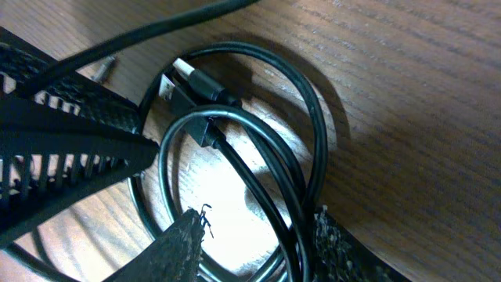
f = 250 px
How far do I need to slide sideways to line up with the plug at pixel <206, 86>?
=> 0.016 m left
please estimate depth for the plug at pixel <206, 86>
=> ~0.099 m
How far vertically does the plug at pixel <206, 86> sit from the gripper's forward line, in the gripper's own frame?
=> 0.049 m up
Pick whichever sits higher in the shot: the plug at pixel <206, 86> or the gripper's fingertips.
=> the plug at pixel <206, 86>
